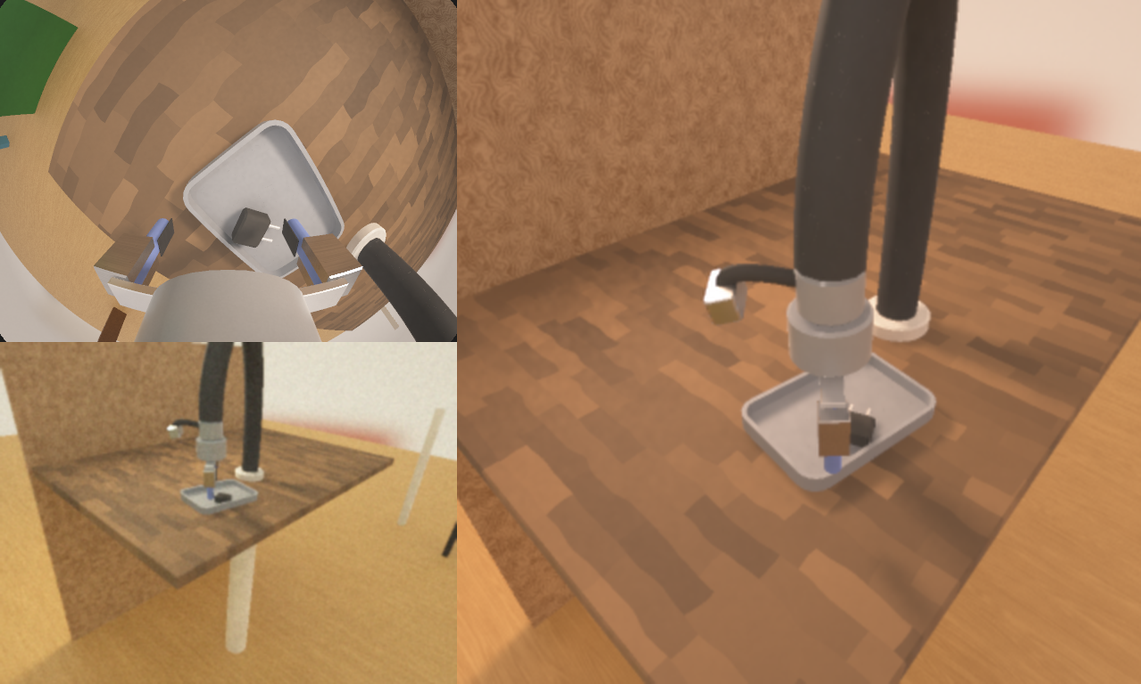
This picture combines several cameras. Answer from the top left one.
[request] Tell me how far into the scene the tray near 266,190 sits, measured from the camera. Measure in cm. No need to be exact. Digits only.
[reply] 18
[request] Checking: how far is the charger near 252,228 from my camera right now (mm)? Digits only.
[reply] 174
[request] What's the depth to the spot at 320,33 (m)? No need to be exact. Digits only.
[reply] 0.14
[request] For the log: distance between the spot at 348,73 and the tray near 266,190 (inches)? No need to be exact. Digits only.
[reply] 7
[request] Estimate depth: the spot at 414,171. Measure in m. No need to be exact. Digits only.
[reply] 0.19
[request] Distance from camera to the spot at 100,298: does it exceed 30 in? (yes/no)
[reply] Yes
